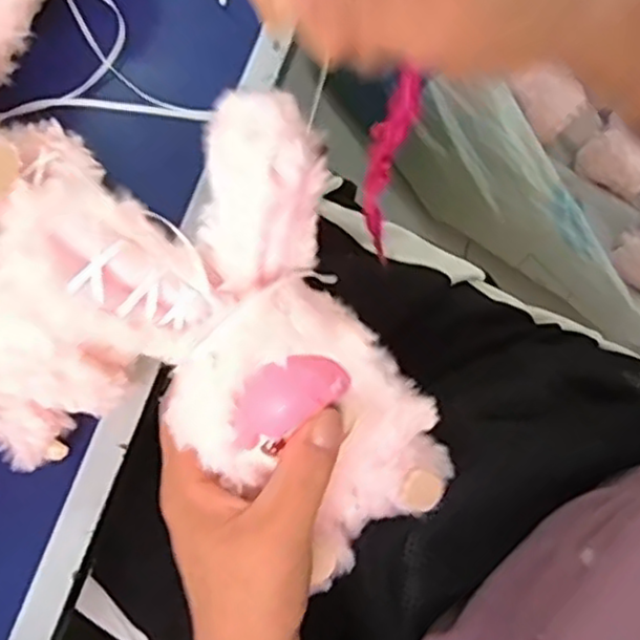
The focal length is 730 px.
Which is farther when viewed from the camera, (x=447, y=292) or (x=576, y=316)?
(x=576, y=316)

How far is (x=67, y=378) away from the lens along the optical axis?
13.37 inches

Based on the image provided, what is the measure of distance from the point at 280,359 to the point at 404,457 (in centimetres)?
9.0

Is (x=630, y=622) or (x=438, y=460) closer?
(x=630, y=622)

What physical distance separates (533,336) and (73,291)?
31.8 centimetres

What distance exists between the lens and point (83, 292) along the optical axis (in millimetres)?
291

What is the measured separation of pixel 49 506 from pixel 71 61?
0.834 feet

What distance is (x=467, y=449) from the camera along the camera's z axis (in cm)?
39.6

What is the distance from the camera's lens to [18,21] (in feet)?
1.35

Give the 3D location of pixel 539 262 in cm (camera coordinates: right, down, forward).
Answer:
(27.7, -7.2, 89.6)

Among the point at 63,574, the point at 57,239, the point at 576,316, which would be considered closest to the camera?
the point at 57,239

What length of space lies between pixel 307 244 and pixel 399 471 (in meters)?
0.12

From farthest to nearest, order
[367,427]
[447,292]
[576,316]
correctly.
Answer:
1. [576,316]
2. [447,292]
3. [367,427]

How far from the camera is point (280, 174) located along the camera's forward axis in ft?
0.98

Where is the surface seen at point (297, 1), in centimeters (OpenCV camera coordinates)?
(-0.8, -11.4, 26.1)

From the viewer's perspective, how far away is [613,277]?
85.7 centimetres

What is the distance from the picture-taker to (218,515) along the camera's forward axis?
31.9 cm

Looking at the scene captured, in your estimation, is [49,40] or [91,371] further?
[49,40]

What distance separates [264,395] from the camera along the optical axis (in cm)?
30.5

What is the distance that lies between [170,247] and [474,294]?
0.898 feet

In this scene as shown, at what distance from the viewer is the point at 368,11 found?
0.26 meters

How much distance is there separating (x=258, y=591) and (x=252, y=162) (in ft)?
0.59

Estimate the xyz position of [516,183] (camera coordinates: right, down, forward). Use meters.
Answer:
(0.247, -0.172, 0.896)
